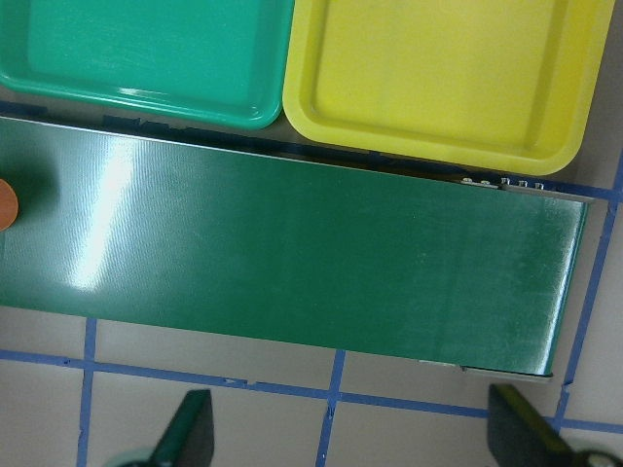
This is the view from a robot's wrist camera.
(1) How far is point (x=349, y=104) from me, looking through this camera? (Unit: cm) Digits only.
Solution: 40.9
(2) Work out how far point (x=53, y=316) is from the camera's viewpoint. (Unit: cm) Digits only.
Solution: 43.8
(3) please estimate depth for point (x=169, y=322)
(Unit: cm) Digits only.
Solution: 37.4
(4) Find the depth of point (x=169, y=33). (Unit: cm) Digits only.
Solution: 39.5
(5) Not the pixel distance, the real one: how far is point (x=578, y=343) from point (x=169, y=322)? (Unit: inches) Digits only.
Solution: 15.7
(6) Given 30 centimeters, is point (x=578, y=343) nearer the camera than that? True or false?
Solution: False.
